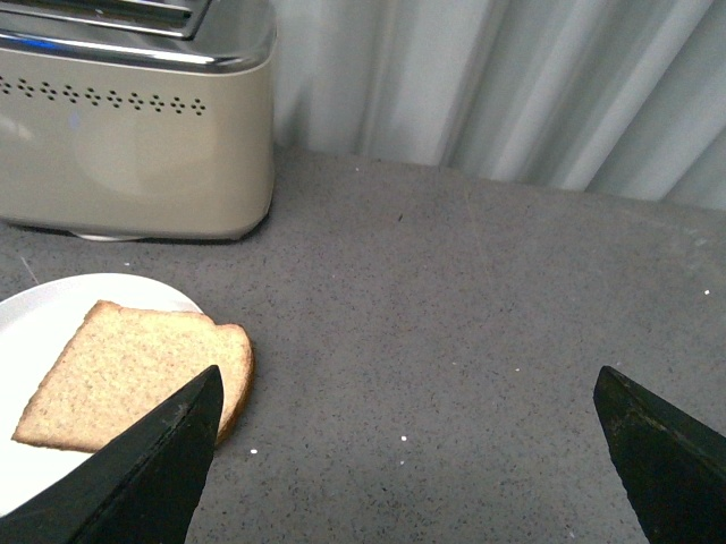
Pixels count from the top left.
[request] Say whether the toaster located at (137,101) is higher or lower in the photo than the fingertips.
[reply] The toaster located at (137,101) is higher in the photo.
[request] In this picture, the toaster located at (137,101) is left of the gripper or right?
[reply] Left, as far as I can tell.
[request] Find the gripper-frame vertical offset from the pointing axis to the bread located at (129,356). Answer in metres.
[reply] Go 0.135 metres down.
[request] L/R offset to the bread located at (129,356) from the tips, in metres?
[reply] Should be 0.172 metres left.
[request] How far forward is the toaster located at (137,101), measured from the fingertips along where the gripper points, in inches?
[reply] 9.7 inches from the fingertips.
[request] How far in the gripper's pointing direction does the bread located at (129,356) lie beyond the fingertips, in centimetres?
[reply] About 16.8 centimetres, forward only.
